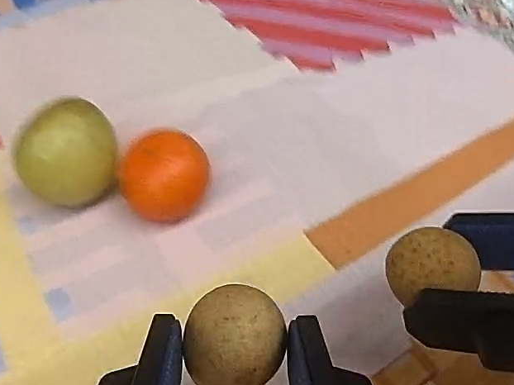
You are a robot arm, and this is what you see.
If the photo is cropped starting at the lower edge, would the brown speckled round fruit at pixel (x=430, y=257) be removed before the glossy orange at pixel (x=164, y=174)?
Yes
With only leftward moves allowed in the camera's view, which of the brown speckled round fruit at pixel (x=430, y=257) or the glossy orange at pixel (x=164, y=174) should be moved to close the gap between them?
The brown speckled round fruit
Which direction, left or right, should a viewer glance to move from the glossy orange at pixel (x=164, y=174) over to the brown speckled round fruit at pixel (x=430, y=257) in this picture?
Right
